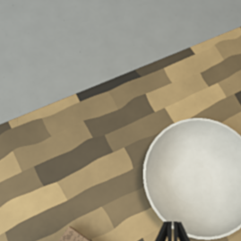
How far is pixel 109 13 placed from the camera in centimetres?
128.2

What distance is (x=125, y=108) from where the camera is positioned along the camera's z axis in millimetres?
466

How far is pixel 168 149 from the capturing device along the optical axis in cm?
42.3

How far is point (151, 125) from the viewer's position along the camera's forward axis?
1.500 feet

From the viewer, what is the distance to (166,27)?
127.2 cm

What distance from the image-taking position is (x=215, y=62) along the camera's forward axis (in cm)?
50.4

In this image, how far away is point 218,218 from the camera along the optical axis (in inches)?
15.27

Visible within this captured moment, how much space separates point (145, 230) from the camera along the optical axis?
0.401 meters
